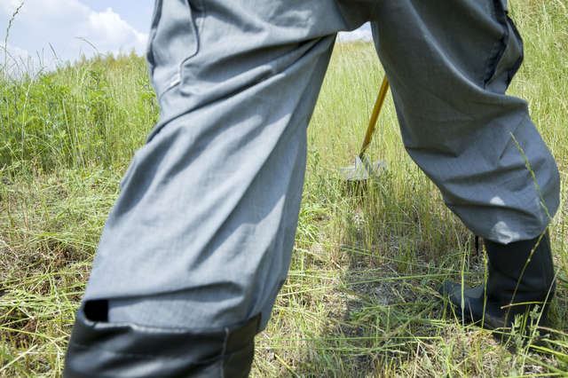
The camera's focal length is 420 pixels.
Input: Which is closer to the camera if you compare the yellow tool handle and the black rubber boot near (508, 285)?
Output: The black rubber boot.
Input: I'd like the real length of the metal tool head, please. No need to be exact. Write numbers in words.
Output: Twenty-one centimetres.
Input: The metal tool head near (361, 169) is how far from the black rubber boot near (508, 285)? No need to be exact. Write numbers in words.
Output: Eighty-seven centimetres.
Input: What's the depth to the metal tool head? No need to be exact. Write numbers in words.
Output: One hundred ninety-five centimetres.
